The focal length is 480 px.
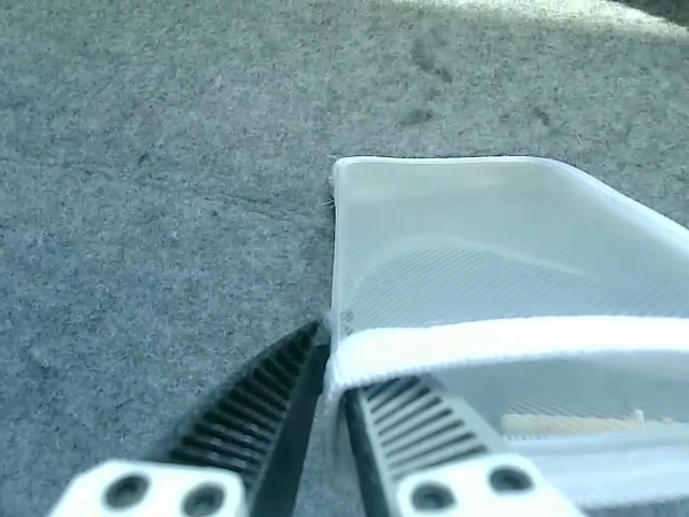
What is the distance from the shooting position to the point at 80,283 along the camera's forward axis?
0.29 metres

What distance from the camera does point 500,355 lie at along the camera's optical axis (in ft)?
0.34

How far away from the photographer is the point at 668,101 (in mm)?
289

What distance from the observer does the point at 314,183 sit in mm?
292

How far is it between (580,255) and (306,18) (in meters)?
0.23

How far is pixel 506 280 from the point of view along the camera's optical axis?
23.5 centimetres

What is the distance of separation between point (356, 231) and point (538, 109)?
0.14 metres

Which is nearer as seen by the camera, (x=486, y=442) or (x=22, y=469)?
(x=486, y=442)

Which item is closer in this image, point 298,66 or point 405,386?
point 405,386

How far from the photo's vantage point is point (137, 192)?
300mm

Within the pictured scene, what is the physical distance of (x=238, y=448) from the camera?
0.288 ft

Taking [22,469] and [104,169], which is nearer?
[22,469]

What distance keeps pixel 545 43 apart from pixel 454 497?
0.31m

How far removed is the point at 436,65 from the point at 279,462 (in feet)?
0.91

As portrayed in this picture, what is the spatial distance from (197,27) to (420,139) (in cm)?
16.9

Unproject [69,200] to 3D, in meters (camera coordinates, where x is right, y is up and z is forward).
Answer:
(-0.169, 0.034, 0.303)

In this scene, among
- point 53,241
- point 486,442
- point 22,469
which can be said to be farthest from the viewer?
point 53,241

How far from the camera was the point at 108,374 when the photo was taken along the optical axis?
27.3cm

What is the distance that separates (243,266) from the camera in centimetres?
28.3

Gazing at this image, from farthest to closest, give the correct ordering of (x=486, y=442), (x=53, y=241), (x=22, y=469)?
(x=53, y=241) > (x=22, y=469) > (x=486, y=442)

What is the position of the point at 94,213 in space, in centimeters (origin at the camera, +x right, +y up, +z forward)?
(-15.1, 2.6, 29.9)

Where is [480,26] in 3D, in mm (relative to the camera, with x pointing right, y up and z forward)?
(88, 146, 312)

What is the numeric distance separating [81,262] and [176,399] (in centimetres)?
10.1
